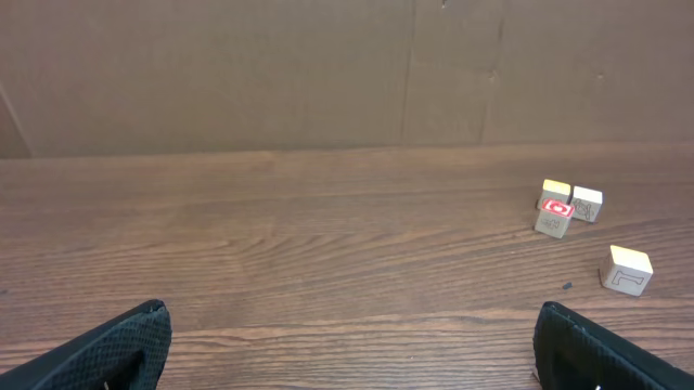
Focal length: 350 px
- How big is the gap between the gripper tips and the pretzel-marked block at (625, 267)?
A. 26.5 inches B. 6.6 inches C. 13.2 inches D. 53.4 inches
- C
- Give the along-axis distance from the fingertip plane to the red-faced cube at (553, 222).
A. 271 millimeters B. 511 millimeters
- A
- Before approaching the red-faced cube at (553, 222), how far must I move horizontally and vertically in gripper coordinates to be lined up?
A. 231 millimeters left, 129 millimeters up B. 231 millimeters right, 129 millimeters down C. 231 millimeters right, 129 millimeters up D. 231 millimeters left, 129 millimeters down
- B
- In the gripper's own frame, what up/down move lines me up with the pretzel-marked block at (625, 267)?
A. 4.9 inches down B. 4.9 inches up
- A
